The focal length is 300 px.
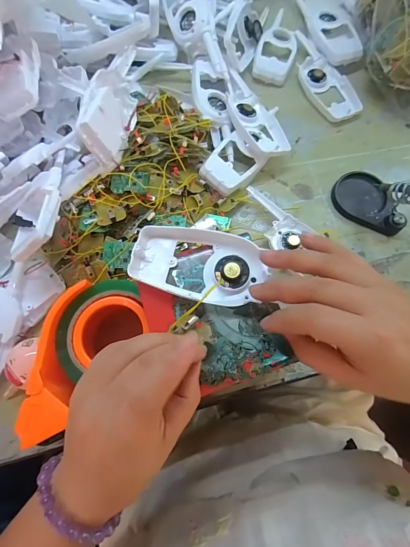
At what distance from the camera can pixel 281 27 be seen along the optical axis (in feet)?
1.548

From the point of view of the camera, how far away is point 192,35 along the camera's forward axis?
41.7cm

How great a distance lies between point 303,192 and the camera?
0.385m

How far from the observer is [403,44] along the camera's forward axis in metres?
0.370

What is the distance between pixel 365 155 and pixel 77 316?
41.0cm

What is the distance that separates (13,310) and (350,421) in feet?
1.456

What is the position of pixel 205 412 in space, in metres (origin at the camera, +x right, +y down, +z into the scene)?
(0.001, 0.201, 0.433)

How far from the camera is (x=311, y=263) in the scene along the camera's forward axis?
0.648ft

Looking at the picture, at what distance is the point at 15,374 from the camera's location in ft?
0.898

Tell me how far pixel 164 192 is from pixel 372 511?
1.164 feet

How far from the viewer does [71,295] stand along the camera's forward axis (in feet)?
0.904

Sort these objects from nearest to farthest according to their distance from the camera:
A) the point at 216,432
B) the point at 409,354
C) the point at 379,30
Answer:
the point at 409,354 → the point at 216,432 → the point at 379,30

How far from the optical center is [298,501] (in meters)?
0.241

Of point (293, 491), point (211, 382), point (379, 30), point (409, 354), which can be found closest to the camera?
point (409, 354)

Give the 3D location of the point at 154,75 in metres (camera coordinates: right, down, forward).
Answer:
(-0.076, -0.296, 0.446)

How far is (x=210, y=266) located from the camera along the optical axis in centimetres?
25.0

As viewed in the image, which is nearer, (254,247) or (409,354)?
(409,354)

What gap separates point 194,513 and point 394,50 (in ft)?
1.918

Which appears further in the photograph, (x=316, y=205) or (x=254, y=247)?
(x=316, y=205)

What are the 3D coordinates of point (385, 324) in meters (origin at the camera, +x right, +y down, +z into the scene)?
(0.101, 0.028, 0.167)

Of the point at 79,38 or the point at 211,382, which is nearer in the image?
the point at 211,382

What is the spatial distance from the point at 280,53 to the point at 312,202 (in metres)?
0.258

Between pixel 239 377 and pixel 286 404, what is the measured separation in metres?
0.215
